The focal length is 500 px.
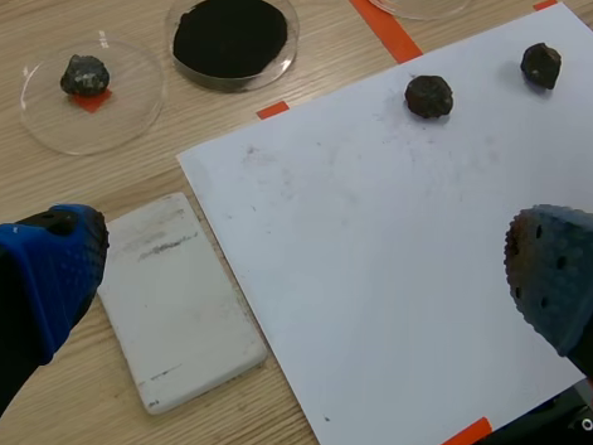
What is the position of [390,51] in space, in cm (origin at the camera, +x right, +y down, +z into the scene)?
(6.3, -11.6, 34.2)

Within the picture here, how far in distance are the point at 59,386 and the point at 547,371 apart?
243 mm

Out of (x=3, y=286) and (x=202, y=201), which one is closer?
(x=3, y=286)

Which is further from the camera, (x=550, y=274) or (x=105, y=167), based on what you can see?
(x=105, y=167)

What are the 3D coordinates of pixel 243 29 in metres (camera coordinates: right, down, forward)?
(-0.037, -0.133, 0.342)

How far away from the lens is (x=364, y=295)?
0.870 ft

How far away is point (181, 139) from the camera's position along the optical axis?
303 mm

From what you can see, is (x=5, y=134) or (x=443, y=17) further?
(x=443, y=17)

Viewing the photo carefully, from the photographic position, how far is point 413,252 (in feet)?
0.910

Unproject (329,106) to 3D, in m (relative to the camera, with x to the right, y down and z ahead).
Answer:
(0.020, -0.074, 0.319)

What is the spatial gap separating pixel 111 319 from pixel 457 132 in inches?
9.08

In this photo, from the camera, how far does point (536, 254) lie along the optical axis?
0.100m

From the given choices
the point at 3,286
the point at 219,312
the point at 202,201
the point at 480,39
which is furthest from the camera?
the point at 480,39

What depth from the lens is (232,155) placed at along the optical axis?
299 mm

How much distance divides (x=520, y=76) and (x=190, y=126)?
0.220 metres

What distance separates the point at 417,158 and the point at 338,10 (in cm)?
13.1

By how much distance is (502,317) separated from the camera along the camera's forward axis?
0.265 m

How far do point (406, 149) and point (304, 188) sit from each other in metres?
0.069

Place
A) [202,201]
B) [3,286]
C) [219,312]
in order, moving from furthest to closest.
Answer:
1. [202,201]
2. [219,312]
3. [3,286]

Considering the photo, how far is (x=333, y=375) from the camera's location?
0.246m

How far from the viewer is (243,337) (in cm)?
24.1

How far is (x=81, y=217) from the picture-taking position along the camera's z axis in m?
0.097

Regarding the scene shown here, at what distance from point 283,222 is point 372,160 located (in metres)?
0.068
